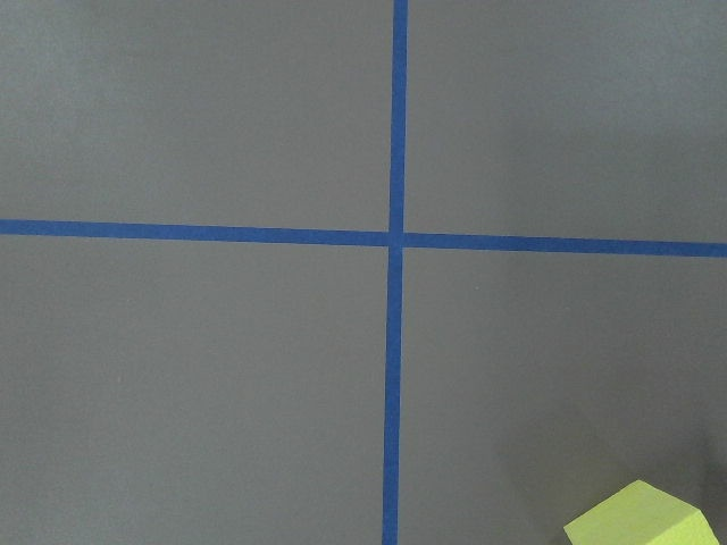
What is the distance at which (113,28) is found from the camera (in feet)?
1.183

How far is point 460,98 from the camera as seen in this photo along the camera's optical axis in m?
0.368

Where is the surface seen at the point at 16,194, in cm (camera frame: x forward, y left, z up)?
(34.9, 23.1, 5.3)

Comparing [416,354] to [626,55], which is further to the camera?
[626,55]

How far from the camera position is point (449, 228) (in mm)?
360

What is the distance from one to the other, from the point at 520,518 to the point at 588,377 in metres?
0.104

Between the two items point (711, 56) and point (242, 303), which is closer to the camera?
point (242, 303)

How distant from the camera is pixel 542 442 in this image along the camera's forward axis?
352mm

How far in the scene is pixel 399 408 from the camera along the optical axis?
350 mm

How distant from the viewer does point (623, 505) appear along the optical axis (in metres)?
0.332

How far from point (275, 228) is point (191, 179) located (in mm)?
65

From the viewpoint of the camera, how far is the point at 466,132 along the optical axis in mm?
366

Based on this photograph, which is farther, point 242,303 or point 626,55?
point 626,55

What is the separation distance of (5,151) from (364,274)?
254 millimetres

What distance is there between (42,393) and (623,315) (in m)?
0.389

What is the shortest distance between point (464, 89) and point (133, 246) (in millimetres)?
250

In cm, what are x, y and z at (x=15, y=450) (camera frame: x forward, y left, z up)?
(33.7, 22.4, -11.3)

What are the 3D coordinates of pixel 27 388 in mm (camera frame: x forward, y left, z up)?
(340, 217, -74)

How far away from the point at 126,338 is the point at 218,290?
6.7cm

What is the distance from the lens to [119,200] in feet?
1.155

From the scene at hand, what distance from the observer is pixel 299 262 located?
0.354m
